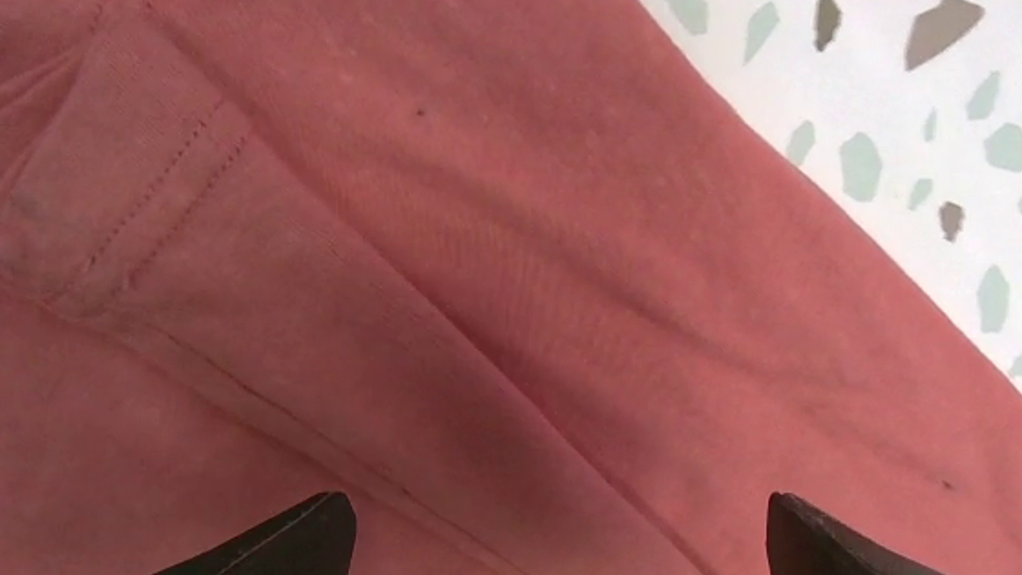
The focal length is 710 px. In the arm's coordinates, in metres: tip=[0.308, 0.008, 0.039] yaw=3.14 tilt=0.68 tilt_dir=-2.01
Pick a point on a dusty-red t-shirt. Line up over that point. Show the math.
Dusty-red t-shirt: pixel (398, 229)
Going straight down, the gripper lands at: (533, 478)
Gap right in the picture ~ -0.027 m
Gap up in the picture ~ 0.056 m
Picture right, in the arm's axes = (cos(yaw), sin(yaw)) = (cos(3.14), sin(3.14)) = (-1.000, 0.002)
Picture up, in the arm's axes = (-sin(yaw), cos(yaw)) = (-0.002, -1.000)
Move = gap right * picture right + gap up * picture up = -0.027 * (-1.000, 0.002) + 0.056 * (-0.002, -1.000) = (0.027, -0.056) m
New position = tip + move = (0.308, 0.008) + (0.027, -0.056) = (0.335, -0.048) m
Distance to move = sqrt(0.027**2 + (-0.056)**2) = 0.062 m
Already lined up (within 0.02 m)? 0.062 >= 0.02, so no
